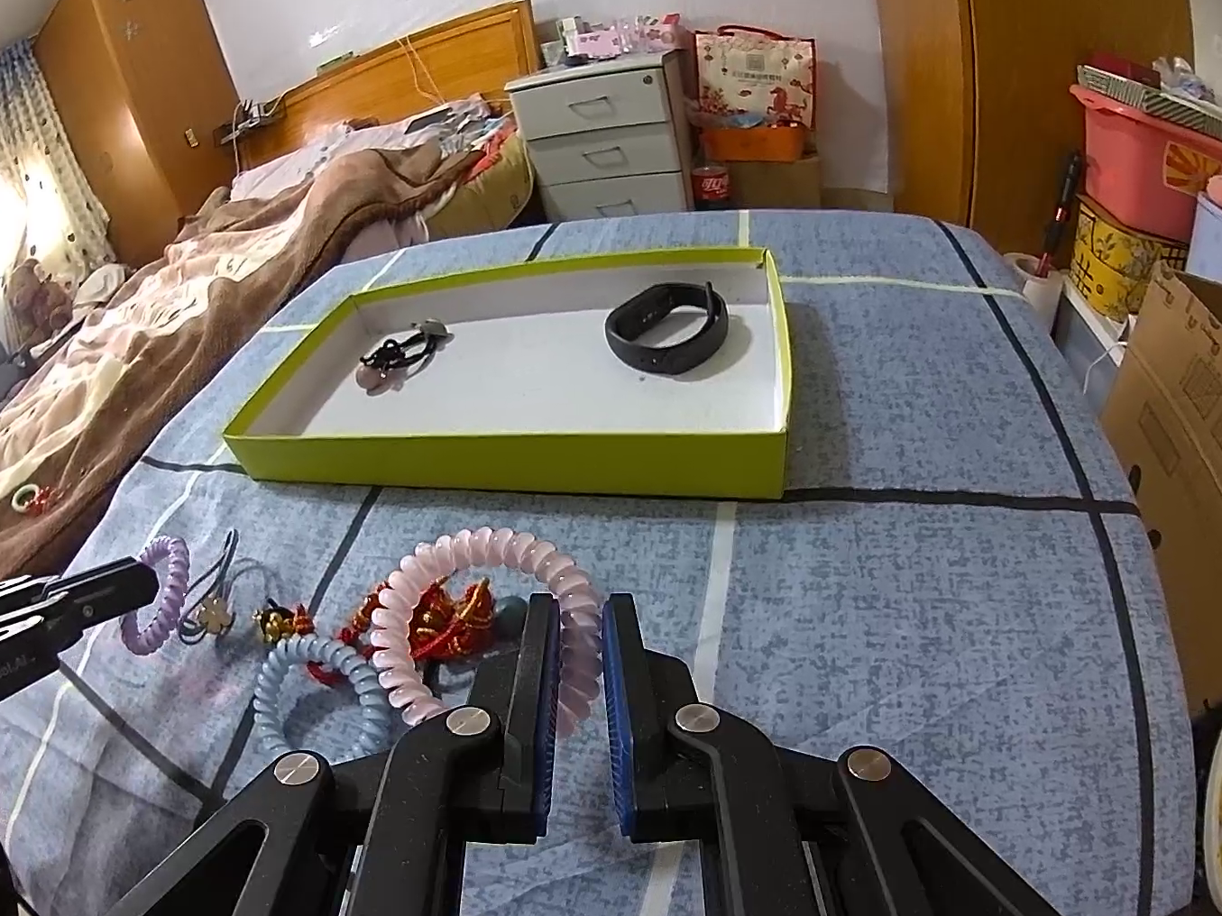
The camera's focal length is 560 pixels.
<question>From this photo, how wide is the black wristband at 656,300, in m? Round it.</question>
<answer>0.06 m</answer>
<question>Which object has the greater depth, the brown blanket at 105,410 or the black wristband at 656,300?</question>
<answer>the brown blanket</answer>
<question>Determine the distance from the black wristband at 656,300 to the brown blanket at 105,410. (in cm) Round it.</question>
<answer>74 cm</answer>
